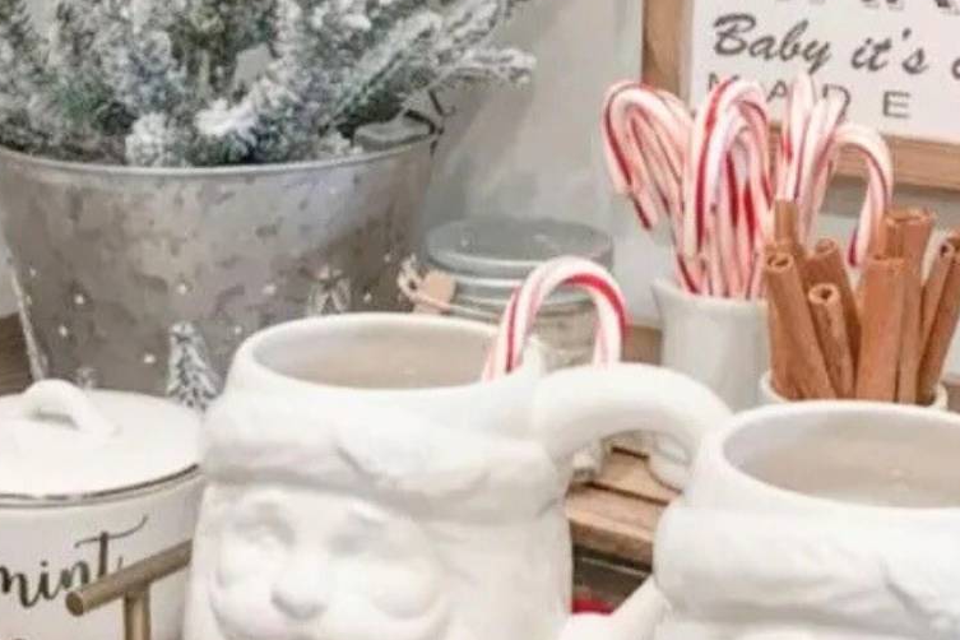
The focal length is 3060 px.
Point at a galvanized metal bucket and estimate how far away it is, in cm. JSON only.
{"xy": [200, 251], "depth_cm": 97.6}
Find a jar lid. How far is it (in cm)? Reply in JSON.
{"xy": [49, 444], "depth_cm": 89.0}
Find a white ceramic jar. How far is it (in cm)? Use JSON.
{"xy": [46, 516], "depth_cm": 86.2}
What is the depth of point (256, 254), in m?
0.981
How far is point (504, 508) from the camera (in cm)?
78.9
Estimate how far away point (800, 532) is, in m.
0.708
